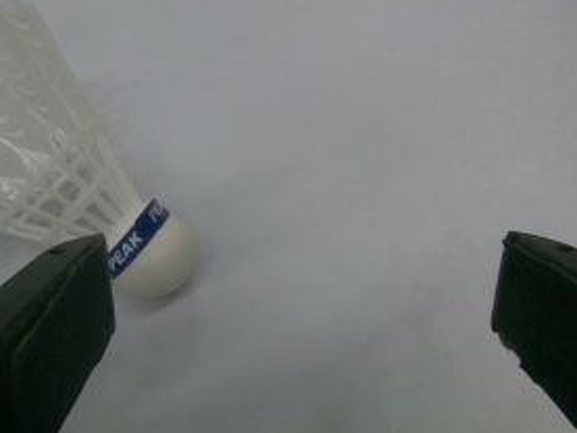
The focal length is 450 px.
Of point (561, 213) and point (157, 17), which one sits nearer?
point (157, 17)

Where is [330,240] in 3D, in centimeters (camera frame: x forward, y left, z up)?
(16.2, -1.4, -0.9)

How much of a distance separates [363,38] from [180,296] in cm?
12.8

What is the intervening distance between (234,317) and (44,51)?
3.68 inches

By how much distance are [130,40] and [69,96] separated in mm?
58

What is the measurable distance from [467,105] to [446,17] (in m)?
0.04

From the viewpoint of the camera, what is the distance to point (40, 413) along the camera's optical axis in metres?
0.06

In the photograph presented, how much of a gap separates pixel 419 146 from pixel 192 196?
0.301 feet

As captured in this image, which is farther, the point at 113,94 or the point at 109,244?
the point at 113,94

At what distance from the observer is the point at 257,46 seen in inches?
6.89

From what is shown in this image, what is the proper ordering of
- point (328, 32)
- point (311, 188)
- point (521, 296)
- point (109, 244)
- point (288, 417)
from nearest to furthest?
point (521, 296) → point (109, 244) → point (288, 417) → point (311, 188) → point (328, 32)

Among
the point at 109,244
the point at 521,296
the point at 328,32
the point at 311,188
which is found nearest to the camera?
the point at 521,296

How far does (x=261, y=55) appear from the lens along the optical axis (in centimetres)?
17.5

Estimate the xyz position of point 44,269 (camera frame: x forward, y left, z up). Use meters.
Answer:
(0.075, 0.042, -0.009)

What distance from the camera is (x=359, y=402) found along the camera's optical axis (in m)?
0.15

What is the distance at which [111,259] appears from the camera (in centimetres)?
11.8

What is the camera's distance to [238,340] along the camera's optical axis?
0.473 feet

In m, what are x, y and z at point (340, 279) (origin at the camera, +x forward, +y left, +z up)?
(0.159, -0.018, -0.022)

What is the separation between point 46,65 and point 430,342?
0.15 m

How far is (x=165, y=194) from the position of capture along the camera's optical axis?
5.92 inches

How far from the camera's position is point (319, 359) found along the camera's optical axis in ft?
0.49

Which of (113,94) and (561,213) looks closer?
(113,94)

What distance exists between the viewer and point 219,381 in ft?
0.46
